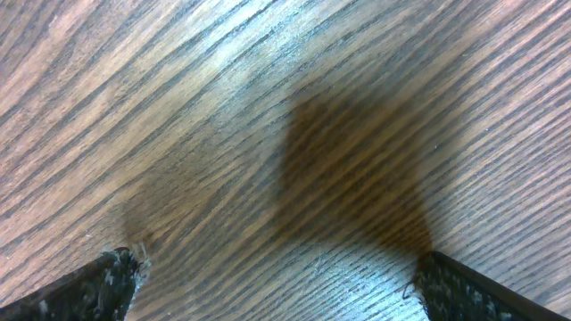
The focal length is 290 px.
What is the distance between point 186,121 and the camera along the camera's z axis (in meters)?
0.093

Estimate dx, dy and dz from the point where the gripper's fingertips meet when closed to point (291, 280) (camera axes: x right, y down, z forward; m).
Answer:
(0.003, 0.008, 0.008)

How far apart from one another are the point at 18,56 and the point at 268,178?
0.090 metres

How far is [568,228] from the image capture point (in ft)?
0.291

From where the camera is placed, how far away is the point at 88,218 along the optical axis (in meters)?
0.105

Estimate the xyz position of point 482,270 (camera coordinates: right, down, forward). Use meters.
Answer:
(0.066, 0.037, 0.095)

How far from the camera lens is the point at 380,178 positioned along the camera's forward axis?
9.1cm

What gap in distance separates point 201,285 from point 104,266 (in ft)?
0.124

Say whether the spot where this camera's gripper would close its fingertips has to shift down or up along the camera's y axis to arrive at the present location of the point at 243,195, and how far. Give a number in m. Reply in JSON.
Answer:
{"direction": "up", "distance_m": 0.023}

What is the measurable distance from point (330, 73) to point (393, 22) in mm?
22

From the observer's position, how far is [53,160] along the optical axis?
101mm

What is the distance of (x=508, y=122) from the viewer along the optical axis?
0.083 metres

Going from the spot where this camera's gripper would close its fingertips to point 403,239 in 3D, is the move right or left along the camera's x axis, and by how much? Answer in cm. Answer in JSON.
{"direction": "right", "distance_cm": 4.0}

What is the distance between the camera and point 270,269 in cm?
10.2

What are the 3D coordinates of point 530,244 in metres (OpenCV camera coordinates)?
(0.079, 0.027, 0.091)

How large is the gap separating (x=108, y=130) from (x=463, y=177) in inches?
4.53

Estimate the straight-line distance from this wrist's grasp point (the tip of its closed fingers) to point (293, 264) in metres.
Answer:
0.007

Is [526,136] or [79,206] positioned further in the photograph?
[79,206]

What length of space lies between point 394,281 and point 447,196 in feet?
0.112

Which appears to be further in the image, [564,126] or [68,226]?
[68,226]

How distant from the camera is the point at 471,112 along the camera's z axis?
84 millimetres

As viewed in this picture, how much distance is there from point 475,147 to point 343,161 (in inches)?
1.54

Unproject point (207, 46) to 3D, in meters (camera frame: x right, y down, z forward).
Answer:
(-0.023, -0.034, 0.087)

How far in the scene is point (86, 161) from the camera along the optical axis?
9.9cm
